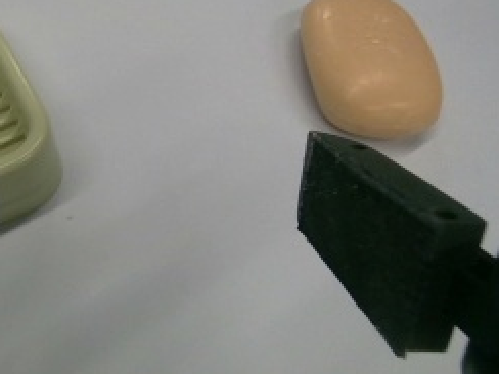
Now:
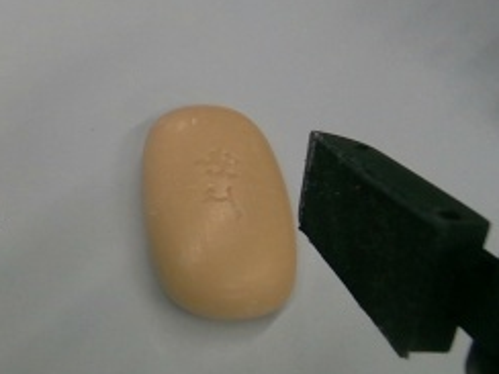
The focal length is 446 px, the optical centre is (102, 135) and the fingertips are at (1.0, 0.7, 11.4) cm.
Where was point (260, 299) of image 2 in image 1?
[411, 119]
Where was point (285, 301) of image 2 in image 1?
[432, 124]
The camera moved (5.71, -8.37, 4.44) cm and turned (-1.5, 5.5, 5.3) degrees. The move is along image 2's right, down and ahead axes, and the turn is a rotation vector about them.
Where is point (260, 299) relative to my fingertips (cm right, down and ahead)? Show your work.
Match in image 1: (411, 119)
Lens distortion: small
Corrected for the turn = (411, 119) rotated by (1.5, -5.5, -5.3) degrees = (349, 84)
Parallax in y = 84 - 299 = -215 px
Pixels from centre = 84 - 135 = -51 px
Depth = (focal length * move down - pixels from centre * move ahead) / parallax = (446 * (-8.37) - (-51) * 4.44) / (-215) = (-3733.02 - (-226.44)) / (-215) = -3506.58 / (-215) = 16.3 cm
Right of the camera = (x - centre x) * depth / focal length = (260 - 102) * 16.3 / 446 = 5.8 cm
Down from the camera = (y - centre y) * depth / focal length = (299 - 135) * 16.3 / 446 = 6.0 cm
Offset = (right, down, depth) - fingertips = (5.8, 6.0, 16.3) - (1.0, 0.7, 11.4) = (4.8, 5.3, 4.9) cm
Between the fingers? no
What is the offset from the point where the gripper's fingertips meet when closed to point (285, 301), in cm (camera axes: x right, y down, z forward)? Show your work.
Match in image 1: (432, 124)
Lens distortion: small
Corrected for the turn = (432, 124) rotated by (1.5, -5.5, -5.3) degrees = (368, 87)
Parallax in y = 87 - 301 = -214 px
Pixels from centre = 87 - 135 = -48 px
Depth = (focal length * move down - pixels from centre * move ahead) / parallax = (446 * (-8.37) - (-48) * 4.44) / (-214) = (-3733.02 - (-213.12)) / (-214) = -3519.9 / (-214) = 16.4 cm
Right of the camera = (x - centre x) * depth / focal length = (285 - 102) * 16.4 / 446 = 6.7 cm
Down from the camera = (y - centre y) * depth / focal length = (301 - 135) * 16.4 / 446 = 6.1 cm
Offset = (right, down, depth) - fingertips = (6.7, 6.1, 16.4) - (1.0, 0.7, 11.4) = (5.7, 5.4, 5.0) cm
Between the fingers? no
